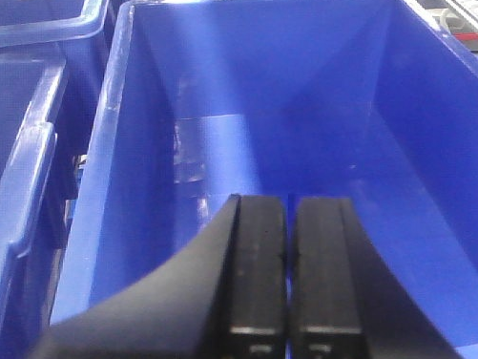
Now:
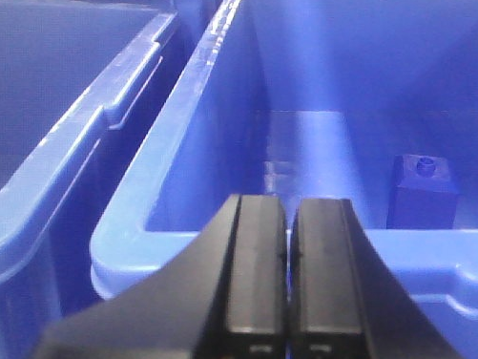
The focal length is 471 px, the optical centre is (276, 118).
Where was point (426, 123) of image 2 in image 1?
[321, 121]
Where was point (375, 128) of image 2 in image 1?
[275, 132]
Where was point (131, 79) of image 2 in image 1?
[31, 190]
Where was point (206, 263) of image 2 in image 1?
on the gripper
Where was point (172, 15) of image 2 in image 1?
[60, 68]
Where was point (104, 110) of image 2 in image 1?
[10, 245]
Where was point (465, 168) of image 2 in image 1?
[353, 171]
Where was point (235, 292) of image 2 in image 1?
moved
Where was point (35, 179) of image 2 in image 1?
out of view
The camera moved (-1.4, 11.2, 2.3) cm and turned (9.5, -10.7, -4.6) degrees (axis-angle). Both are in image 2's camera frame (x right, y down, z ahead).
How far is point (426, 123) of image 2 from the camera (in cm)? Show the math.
Same point in image 1: (321, 121)
Lens distortion: small
Corrected for the turn = (321, 121) rotated by (-9.5, 10.7, 4.6) degrees = (410, 209)
Disparity in y = 209 - 123 = 86 px
Pixels from centre = 209 - 118 = 91 px
Depth = (focal length × move down - pixels from centre × move ahead) / disparity = (471 × 11.2 - 91 × 2.3) / 86 = (5275.2 - 209.3) / 86 = 5065.9 / 86 = 58.9 cm
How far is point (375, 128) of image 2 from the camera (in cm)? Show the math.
Same point in image 1: (275, 132)
Lens distortion: small
Corrected for the turn = (275, 132) rotated by (-9.5, 10.7, 4.6) degrees = (361, 216)
Disparity in y = 216 - 128 = 88 px
Pixels from centre = 216 - 118 = 98 px
Depth = (focal length × move down - pixels from centre × move ahead) / disparity = (471 × 11.2 - 98 × 2.3) / 88 = (5275.2 - 225.4) / 88 = 5049.8 / 88 = 57.4 cm
